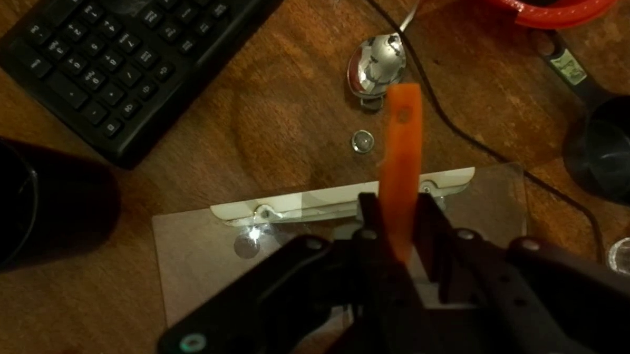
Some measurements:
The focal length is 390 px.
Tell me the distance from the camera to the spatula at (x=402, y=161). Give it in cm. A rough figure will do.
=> 15 centimetres.
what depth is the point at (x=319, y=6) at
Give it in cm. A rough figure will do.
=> 33 centimetres.
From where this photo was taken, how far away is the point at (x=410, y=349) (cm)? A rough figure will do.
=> 7 centimetres.
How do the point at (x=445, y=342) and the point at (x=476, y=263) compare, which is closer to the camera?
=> The point at (x=445, y=342).
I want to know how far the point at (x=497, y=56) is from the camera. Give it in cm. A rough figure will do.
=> 33 centimetres.
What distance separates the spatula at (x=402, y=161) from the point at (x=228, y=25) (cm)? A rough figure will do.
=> 22 centimetres.
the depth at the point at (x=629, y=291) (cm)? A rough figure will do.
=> 10 centimetres.
